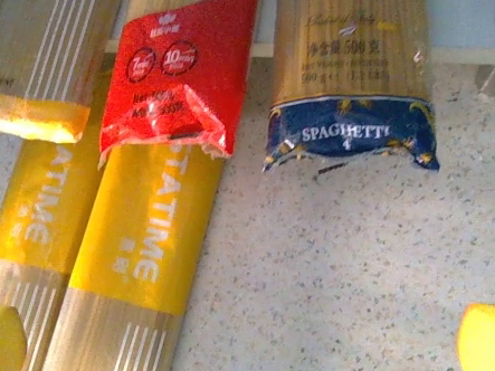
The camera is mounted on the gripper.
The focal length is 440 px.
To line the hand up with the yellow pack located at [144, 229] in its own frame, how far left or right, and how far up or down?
left 5.9 cm, down 8.9 cm
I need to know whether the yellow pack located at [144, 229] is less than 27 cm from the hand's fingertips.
yep
